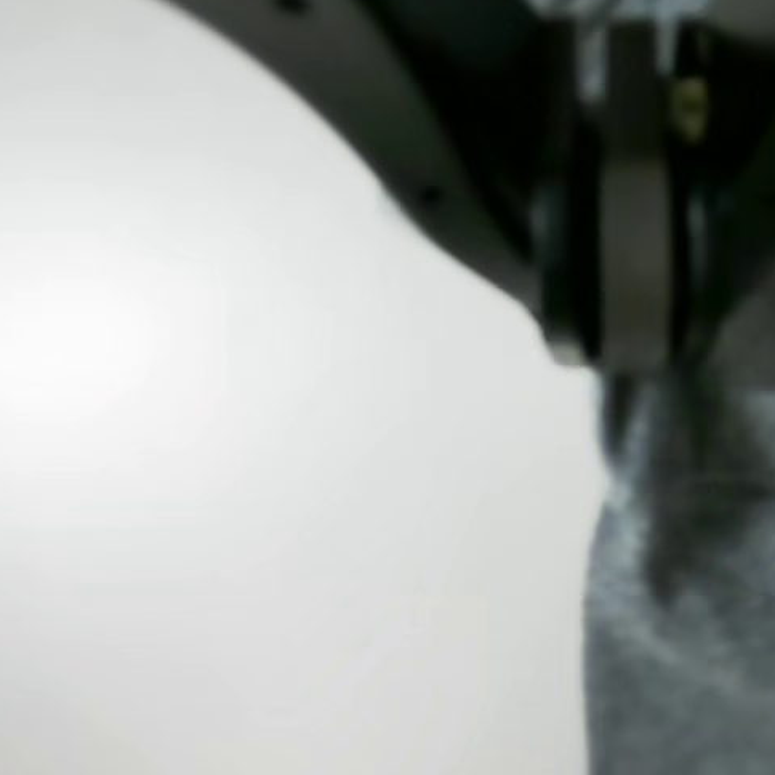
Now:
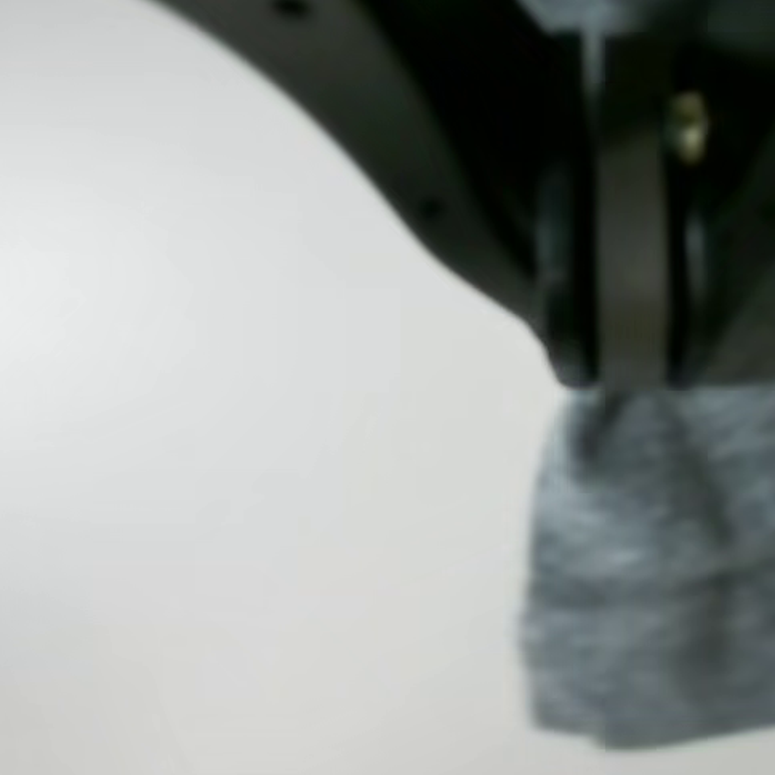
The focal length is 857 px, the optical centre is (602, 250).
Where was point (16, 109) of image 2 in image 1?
[367, 300]
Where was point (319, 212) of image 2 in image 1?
[540, 380]
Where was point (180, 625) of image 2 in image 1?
[429, 650]
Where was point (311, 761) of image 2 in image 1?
[504, 760]
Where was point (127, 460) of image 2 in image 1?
[408, 533]
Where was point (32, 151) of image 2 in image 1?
[373, 327]
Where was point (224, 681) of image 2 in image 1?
[454, 694]
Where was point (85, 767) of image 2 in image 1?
[361, 741]
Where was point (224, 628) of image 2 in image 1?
[457, 657]
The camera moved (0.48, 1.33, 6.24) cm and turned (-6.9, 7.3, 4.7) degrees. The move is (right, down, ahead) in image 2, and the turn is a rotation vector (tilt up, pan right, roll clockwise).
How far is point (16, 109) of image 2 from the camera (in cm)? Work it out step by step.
In image 1: (367, 300)
Lens distortion: too large to triangulate
Estimated depth ≈ 12.0 cm
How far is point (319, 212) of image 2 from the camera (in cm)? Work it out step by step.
In image 1: (540, 380)
Lens distortion: small
With the camera's turn undone = (540, 380) rotated by (6.9, -7.3, -4.7) degrees = (437, 286)
Shift in x = 437 − 319 = 118 px
Pixels from centre = 437 − 602 = -165 px
Depth = (focal length × move right − pixels from centre × move ahead) ÷ shift = (857 × 0.48 − (-165) × 6.24) ÷ 118 = (411.36 − (-1029.6)) ÷ 118 = 1440.96 ÷ 118 = 12.2 cm
